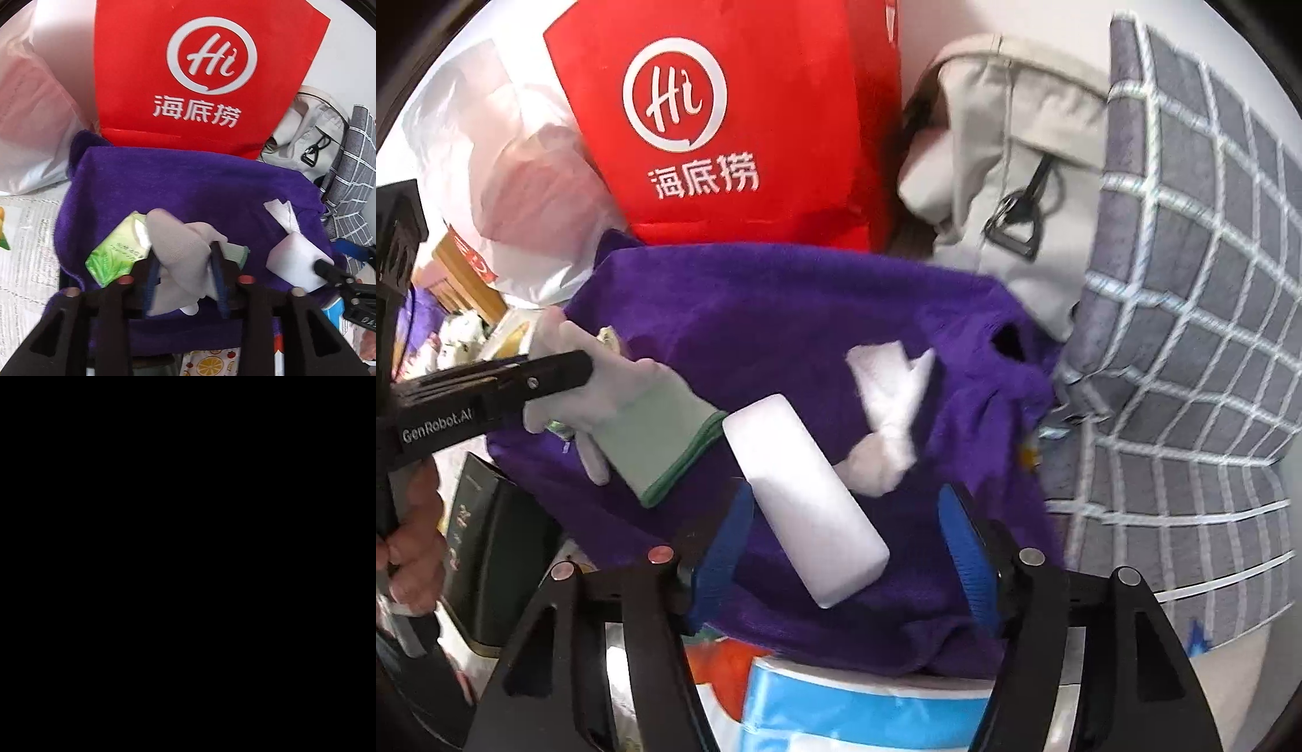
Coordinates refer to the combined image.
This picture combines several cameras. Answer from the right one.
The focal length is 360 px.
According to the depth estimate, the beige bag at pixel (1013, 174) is 15.0 cm from the camera.
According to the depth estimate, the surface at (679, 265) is 24.4 cm from the camera.
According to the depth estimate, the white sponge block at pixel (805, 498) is 12.7 cm from the camera.
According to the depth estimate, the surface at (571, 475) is 17.9 cm from the camera.
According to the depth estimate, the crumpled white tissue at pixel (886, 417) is 17.7 cm from the camera.
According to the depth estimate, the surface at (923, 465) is 16.6 cm from the camera.
